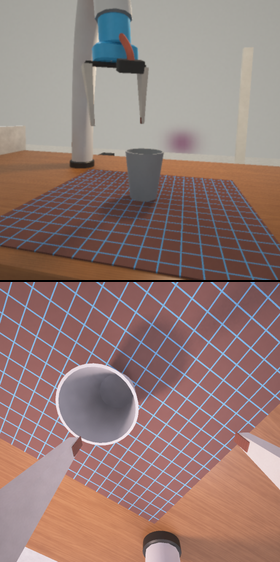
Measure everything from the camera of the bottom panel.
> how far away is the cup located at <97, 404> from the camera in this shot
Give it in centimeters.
roughly 24.8 centimeters
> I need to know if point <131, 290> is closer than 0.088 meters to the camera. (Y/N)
N
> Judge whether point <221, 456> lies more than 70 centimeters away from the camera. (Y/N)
N
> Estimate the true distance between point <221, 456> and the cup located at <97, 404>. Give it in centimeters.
roughly 24.2 centimeters
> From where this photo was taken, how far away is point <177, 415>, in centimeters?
roughly 27.5 centimeters
